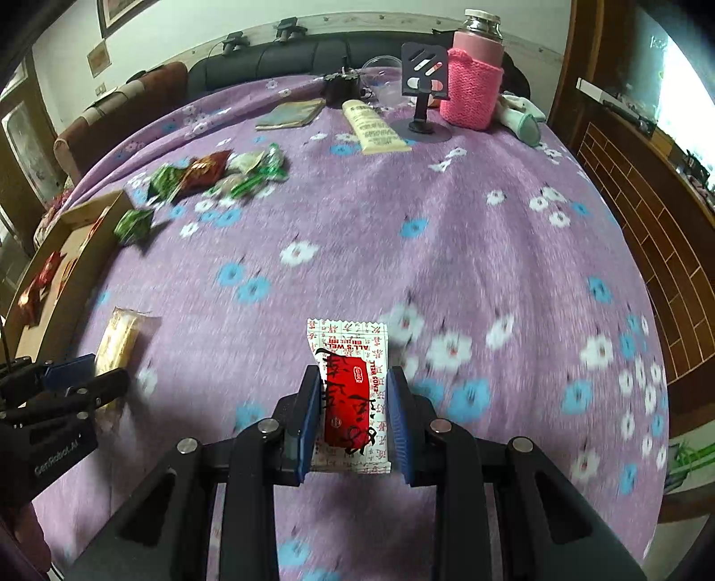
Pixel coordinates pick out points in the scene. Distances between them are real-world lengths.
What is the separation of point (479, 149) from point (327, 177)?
181 mm

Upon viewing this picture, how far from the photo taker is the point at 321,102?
13.96 inches

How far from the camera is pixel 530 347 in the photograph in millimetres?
137

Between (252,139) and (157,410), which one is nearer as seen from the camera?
(157,410)

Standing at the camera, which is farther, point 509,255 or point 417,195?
point 417,195

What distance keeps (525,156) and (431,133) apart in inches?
4.81

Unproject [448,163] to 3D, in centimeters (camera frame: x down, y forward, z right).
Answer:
(-13.6, 23.4, 9.2)

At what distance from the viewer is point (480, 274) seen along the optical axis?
17.1cm

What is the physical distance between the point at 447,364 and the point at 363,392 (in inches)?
2.20

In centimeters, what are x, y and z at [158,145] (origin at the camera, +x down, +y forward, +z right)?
(-26.1, 31.7, -32.7)

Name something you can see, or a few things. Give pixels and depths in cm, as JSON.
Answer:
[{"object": "red-and-white sachet", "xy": [351, 380], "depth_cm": 11.5}]

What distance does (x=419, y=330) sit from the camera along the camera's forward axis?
154 millimetres

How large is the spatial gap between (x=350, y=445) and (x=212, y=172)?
0.27 meters

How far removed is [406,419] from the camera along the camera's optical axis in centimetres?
8.2

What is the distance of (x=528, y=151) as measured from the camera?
26.4cm

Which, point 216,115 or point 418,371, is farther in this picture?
point 216,115

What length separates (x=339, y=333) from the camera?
13.0 centimetres

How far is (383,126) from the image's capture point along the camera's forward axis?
26.4 cm
